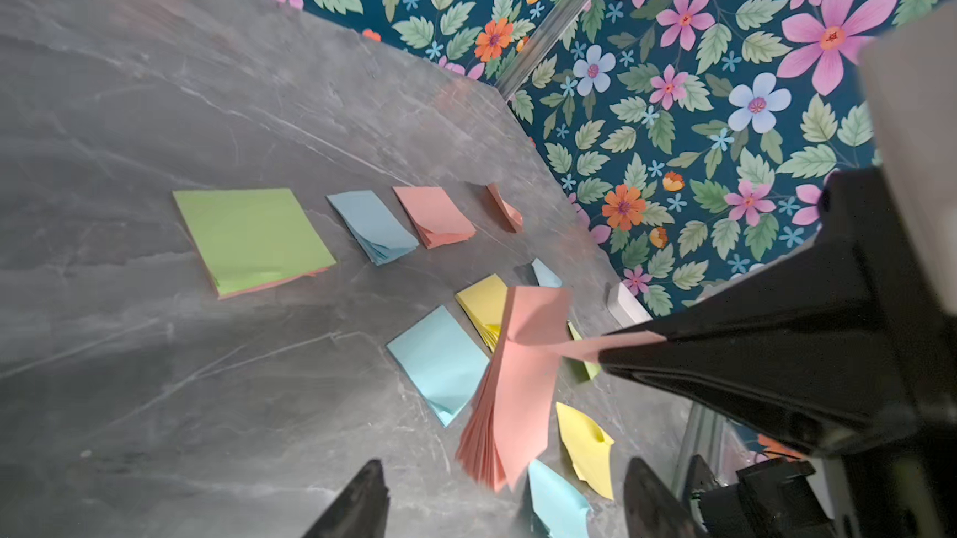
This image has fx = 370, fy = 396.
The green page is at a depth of 25.7 cm.
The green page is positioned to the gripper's left.
